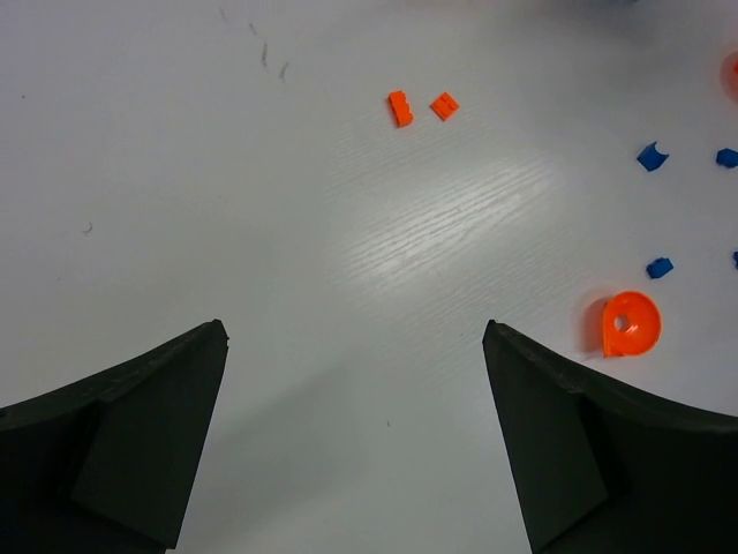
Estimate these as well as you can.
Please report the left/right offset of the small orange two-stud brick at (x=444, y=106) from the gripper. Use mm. Right 62 millimeters.
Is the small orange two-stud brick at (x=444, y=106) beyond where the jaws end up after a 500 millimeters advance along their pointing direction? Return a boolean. False
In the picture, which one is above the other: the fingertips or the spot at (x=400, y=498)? The fingertips.
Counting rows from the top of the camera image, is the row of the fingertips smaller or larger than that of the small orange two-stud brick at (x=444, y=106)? Larger.
